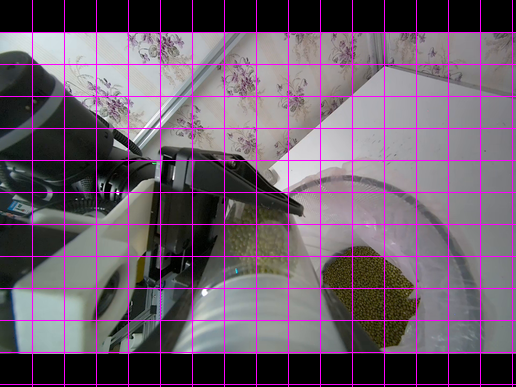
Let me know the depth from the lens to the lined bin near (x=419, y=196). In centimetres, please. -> 18 cm or so.
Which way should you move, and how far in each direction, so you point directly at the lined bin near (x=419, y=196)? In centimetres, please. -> I'd say 16 cm to the right and 0 cm up.
